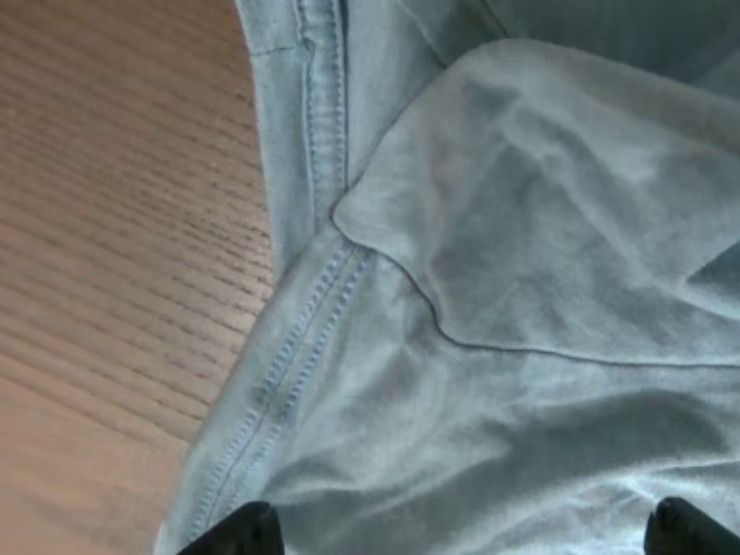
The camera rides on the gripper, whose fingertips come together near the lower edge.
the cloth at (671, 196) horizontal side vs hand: right
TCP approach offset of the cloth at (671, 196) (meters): 0.068
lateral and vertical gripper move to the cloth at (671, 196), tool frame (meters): right by 0.047, up by 0.034
